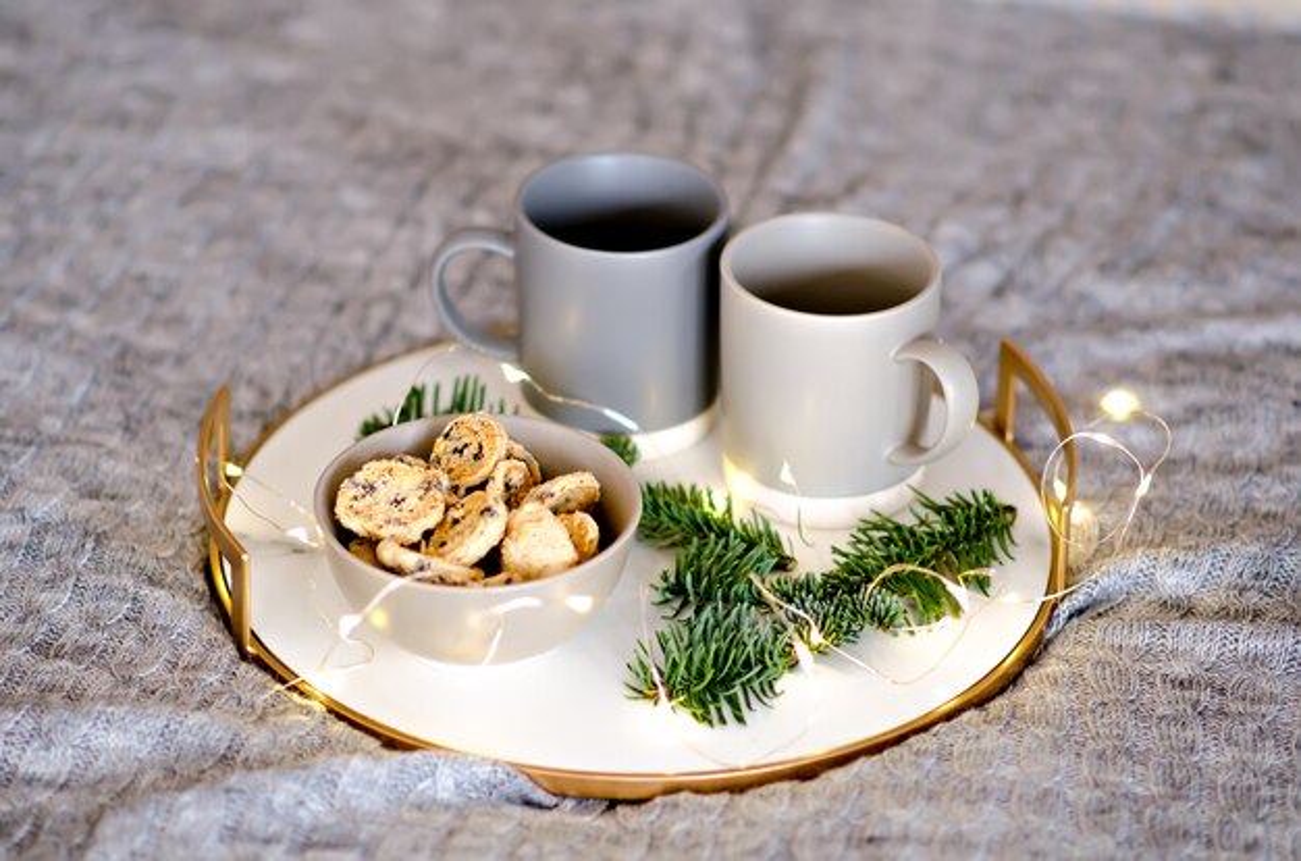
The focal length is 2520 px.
Query: In terms of distance to the camera, which is greater: the pile of cookie @ (470, 510) or the spot at pixel (267, 206)?
Result: It's the spot at pixel (267, 206).
Query: Does the gray mug @ (834, 367) fall at a range of less than 0.63 metres from the camera? Reply YES or NO.
Result: NO.
Query: I'd like to know the distance between the gold tray rim @ (661, 783) and the gray mug @ (834, 367). A rough figure will do.
Result: Just about 0.18 metres.
